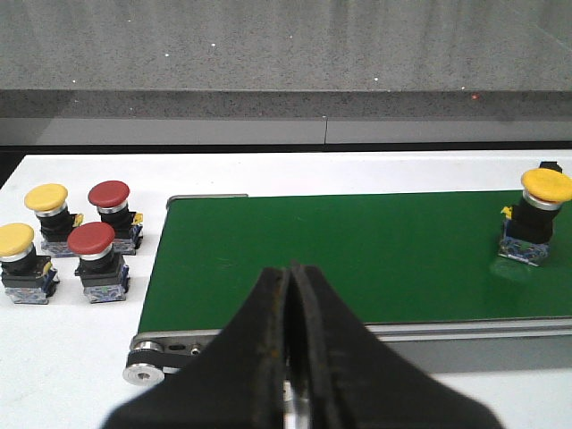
**Question:** I want to know how far the spot at pixel column 425, row 269 is from the camera. Report lengths in mm. No need to be exact.
**Answer:** 364

**Question:** Figure out whether the green belt near column 357, row 259 or the spot at pixel column 149, row 176 is nearer the camera.
**Answer:** green belt near column 357, row 259

**Question:** The green belt near column 357, row 259 and the spot at pixel column 425, row 269: distance (mm)? No need to be exact.
**Answer:** 56

**Question:** Of the spot at pixel column 477, row 95 and the spot at pixel column 360, row 284, which is a longer way from the camera?
**Answer:** spot at pixel column 477, row 95

**Question:** does the camera sit more than 260 millimetres from the white table near column 81, row 358
Answer yes or no.
**Answer:** Yes

**Question:** From where the camera stands, is the spot at pixel column 428, row 256 or the spot at pixel column 324, row 334 closer?
**Answer:** spot at pixel column 324, row 334

**Question:** Compute the norm of the vector from the white table near column 81, row 358 to the spot at pixel column 428, row 256. Report lengths in mm. No need to be exact.
**Answer:** 306

